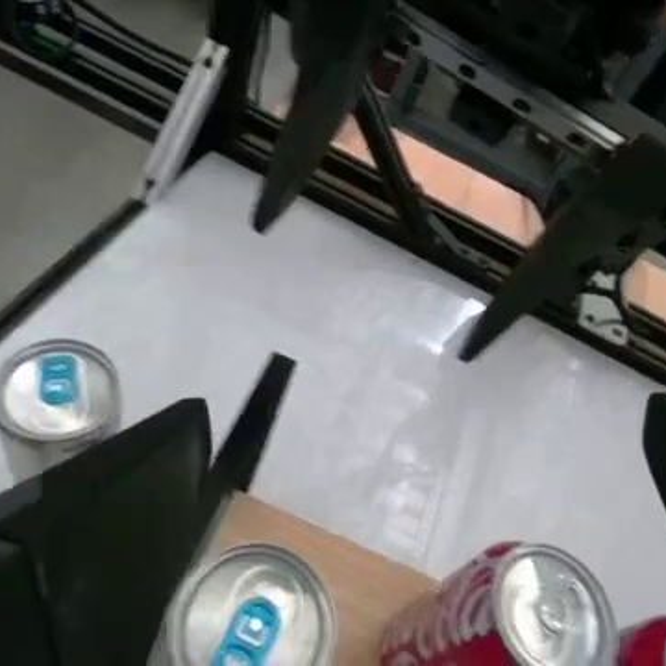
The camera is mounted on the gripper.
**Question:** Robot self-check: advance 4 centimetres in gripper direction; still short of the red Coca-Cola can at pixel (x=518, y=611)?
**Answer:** yes

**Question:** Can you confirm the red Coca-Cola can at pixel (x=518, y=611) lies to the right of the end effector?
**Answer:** yes

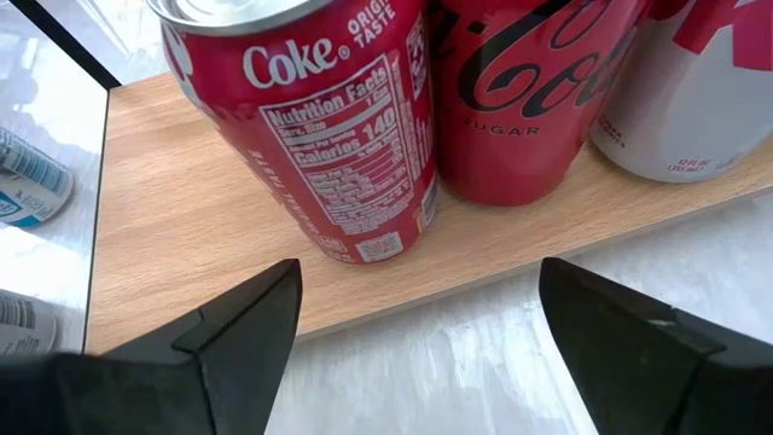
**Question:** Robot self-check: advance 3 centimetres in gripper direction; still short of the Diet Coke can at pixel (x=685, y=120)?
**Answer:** yes

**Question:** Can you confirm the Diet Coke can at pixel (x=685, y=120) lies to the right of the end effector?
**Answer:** yes

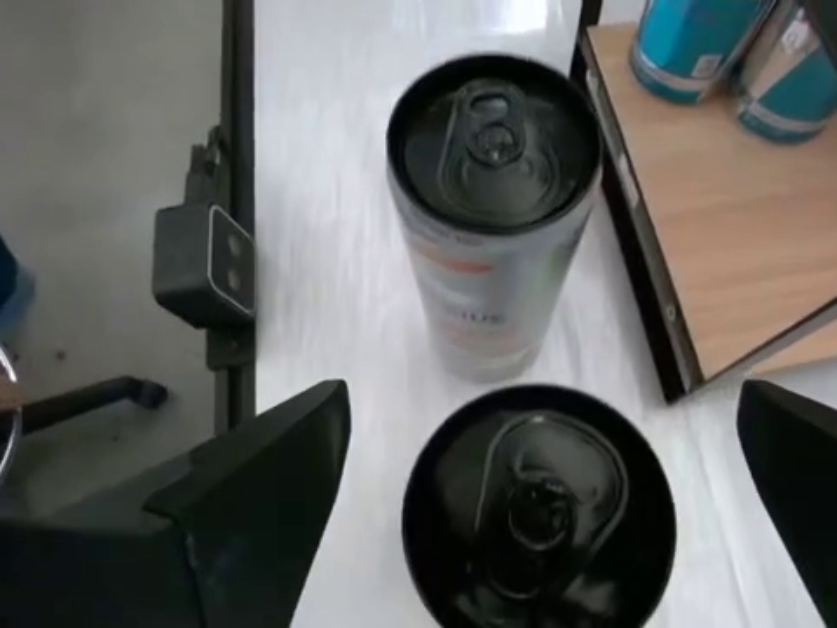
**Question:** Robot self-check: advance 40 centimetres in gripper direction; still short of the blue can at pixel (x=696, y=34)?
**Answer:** no

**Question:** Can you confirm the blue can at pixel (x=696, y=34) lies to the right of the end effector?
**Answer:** yes

